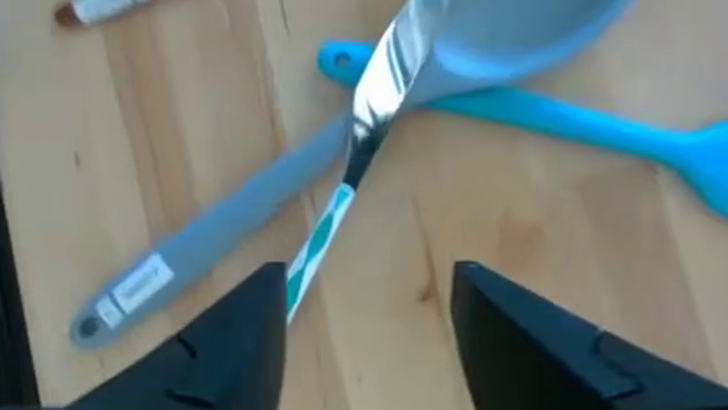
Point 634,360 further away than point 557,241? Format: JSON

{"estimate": false}

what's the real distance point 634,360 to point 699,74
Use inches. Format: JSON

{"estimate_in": 7.1}

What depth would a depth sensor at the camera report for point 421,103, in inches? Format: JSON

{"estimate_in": 8.5}

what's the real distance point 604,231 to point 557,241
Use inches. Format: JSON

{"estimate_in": 0.7}

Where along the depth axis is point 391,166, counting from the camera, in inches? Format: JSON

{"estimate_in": 9.0}

